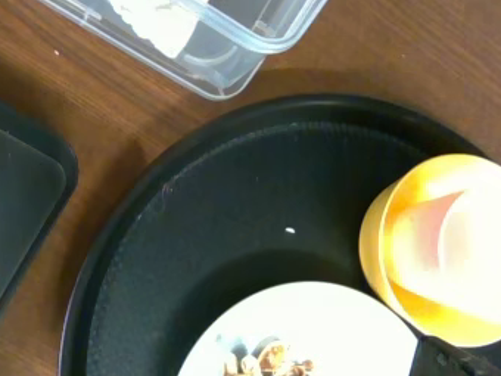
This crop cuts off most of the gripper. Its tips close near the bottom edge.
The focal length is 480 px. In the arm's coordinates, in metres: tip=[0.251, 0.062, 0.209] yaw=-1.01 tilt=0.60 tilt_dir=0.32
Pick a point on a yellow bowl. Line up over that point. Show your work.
Yellow bowl: at (448, 173)
Where the gripper would land: (125, 290)
Error right in the image ≈ 0.201 m
Error up in the image ≈ 0.077 m
Image right, in the arm's axes = (cos(yaw), sin(yaw)) = (cos(-1.01), sin(-1.01)) = (0.532, -0.847)
Image up, in the arm's axes = (-sin(yaw), cos(yaw)) = (0.847, 0.532)
Move = error right × image right + error up × image up = 0.201 × (0.532, -0.847) + 0.077 × (0.847, 0.532) = (0.172, -0.129) m
Target = tip + move = (0.251, 0.062) + (0.172, -0.129) = (0.423, -0.067) m
Distance to move = √(0.172² + (-0.129)²) = 0.215 m
Lined up already (within 0.02 m)? 0.215 ≥ 0.02, so no
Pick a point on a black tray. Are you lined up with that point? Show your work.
Black tray: at (288, 165)
Where the gripper would land: (125, 290)
Error right in the image ≈ 0.111 m
Error up in the image ≈ 0.086 m
Image right, in the arm's axes = (cos(yaw), sin(yaw)) = (cos(-1.01), sin(-1.01)) = (0.532, -0.847)
Image up, in the arm's axes = (-sin(yaw), cos(yaw)) = (0.847, 0.532)
Move = error right × image right + error up × image up = 0.111 × (0.532, -0.847) + 0.086 × (0.847, 0.532) = (0.132, -0.048) m
Target = tip + move = (0.251, 0.062) + (0.132, -0.048) = (0.383, 0.014) m
Distance to move = √(0.132² + (-0.048)²) = 0.140 m
Lined up (within 0.02 m)? 0.140 ≥ 0.02, so no
